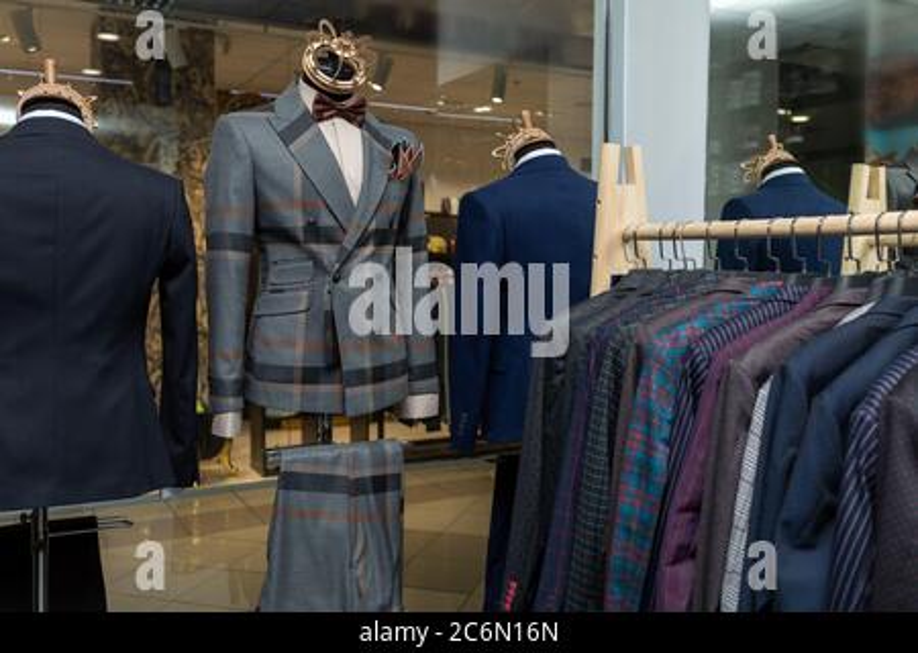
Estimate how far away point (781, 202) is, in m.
2.480
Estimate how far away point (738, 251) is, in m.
1.667
